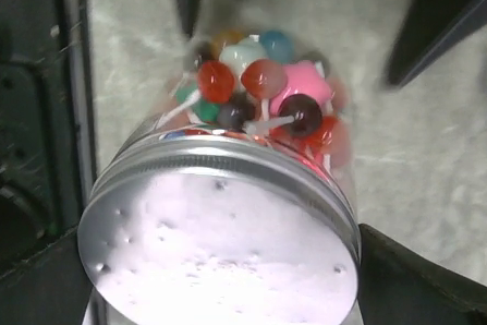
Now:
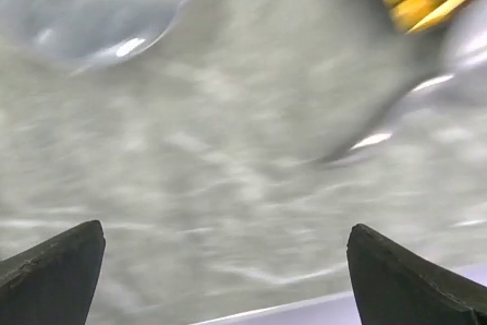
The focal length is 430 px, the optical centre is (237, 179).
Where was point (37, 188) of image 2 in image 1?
hidden
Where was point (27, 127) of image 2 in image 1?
hidden
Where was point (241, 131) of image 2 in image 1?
out of view
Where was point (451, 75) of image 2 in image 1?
out of view
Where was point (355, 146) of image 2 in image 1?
out of view
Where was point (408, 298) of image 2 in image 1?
on the gripper
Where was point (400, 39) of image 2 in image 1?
out of view
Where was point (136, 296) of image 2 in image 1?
out of view
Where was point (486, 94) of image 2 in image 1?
out of view
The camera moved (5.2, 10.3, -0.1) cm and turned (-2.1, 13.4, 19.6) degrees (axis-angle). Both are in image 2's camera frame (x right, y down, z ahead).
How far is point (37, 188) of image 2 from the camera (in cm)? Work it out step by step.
In image 1: hidden, so can't triangulate
Depth by eye ~ 28.9 cm
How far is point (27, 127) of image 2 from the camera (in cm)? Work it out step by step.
In image 1: hidden, so can't triangulate
Depth by eye ~ 26.6 cm
